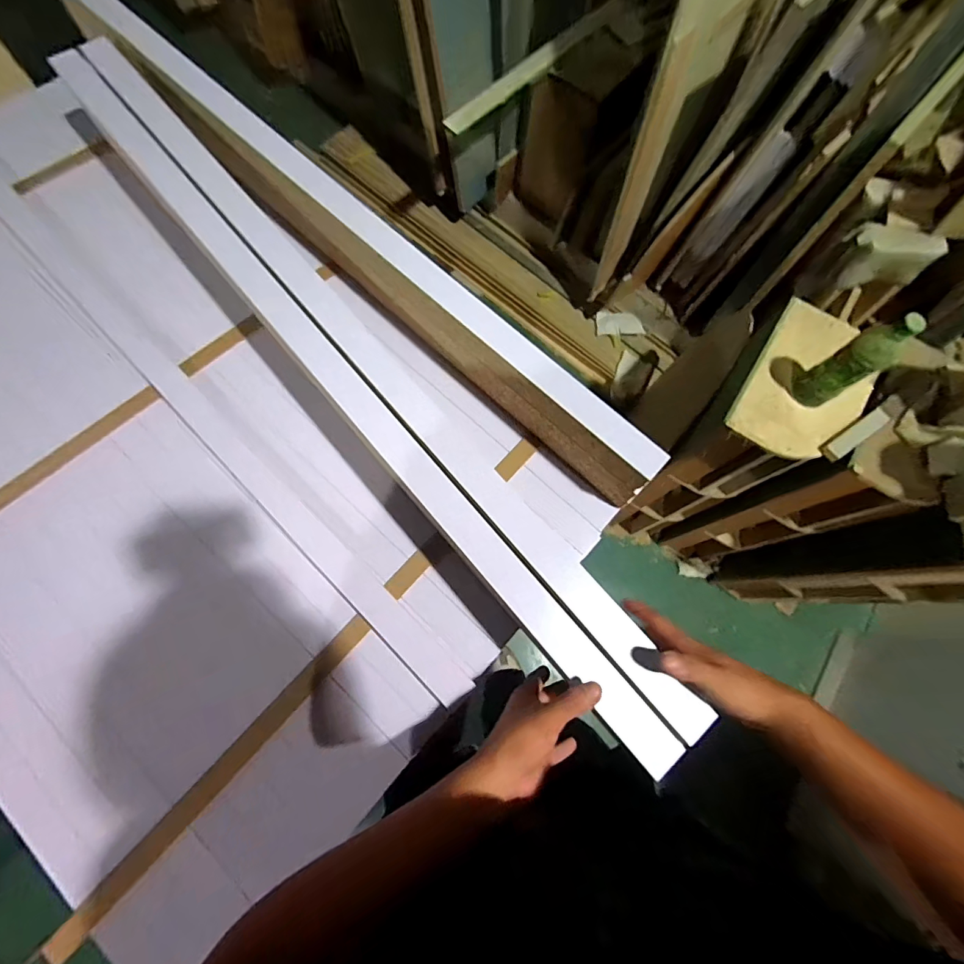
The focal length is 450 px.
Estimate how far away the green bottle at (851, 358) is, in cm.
73.8
